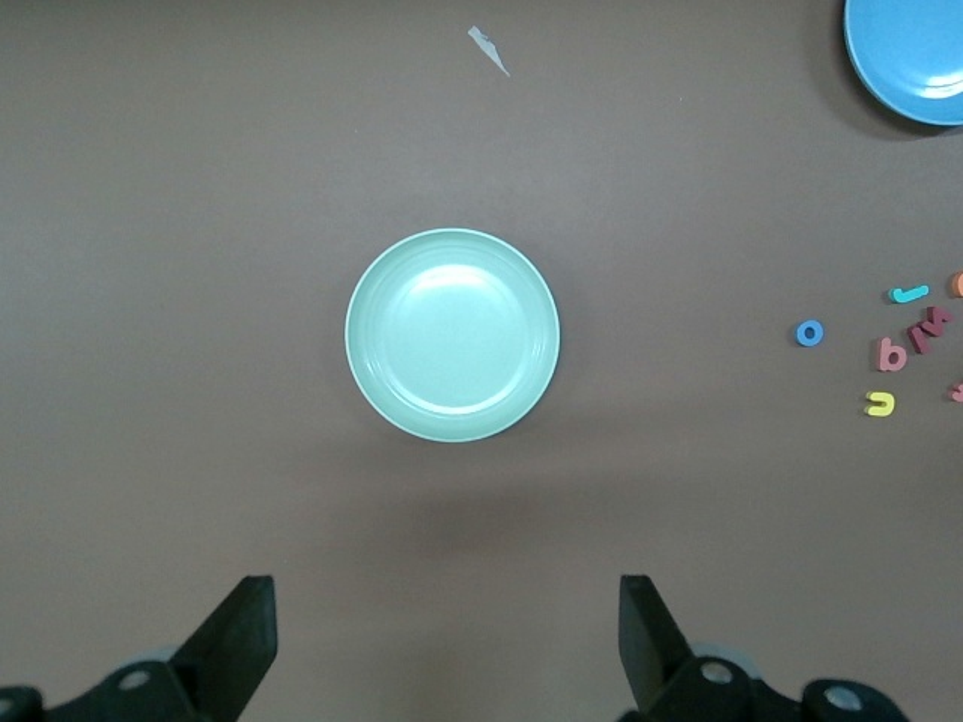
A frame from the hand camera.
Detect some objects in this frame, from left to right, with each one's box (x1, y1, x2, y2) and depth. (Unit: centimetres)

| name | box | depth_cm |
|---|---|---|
| mint green plate | [345, 229, 560, 442] | 55.7 |
| blue letter o | [796, 319, 825, 347] | 56.0 |
| blue plate | [844, 0, 963, 126] | 52.1 |
| yellow plastic letter | [865, 391, 895, 417] | 56.2 |
| pink letter b | [877, 337, 907, 372] | 56.0 |

